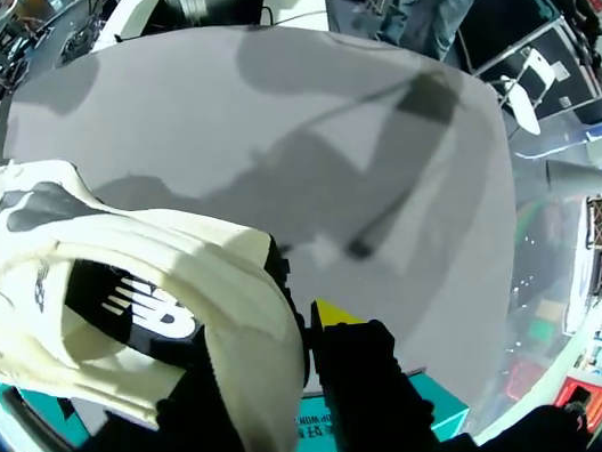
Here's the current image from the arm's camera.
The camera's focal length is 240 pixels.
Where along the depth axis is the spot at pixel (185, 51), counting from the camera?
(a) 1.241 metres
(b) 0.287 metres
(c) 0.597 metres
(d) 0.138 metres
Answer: b
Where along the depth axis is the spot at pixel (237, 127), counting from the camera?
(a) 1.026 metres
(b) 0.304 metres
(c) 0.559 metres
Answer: b
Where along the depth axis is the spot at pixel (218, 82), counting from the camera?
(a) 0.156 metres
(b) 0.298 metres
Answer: b
